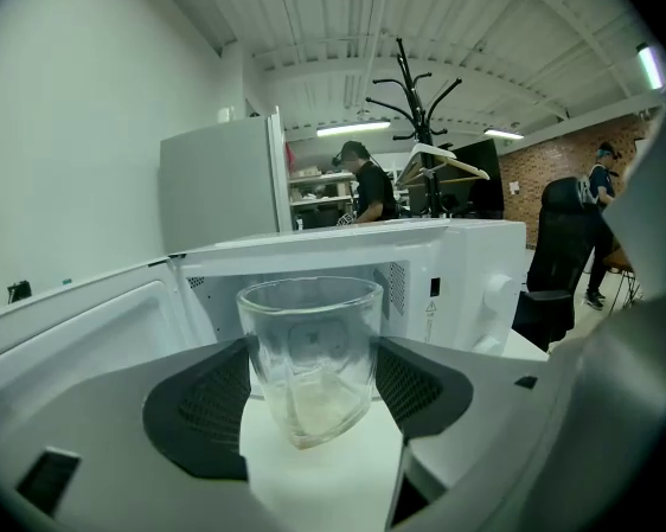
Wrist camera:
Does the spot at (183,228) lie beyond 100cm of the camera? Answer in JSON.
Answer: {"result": false}
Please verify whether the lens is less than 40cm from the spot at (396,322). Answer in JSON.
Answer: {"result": true}
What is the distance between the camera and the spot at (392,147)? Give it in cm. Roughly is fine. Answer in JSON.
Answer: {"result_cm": 315}
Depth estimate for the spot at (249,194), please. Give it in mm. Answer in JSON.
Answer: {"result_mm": 585}
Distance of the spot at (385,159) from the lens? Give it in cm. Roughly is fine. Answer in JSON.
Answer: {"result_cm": 320}
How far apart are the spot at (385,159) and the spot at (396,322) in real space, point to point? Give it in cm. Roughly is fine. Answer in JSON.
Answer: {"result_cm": 383}
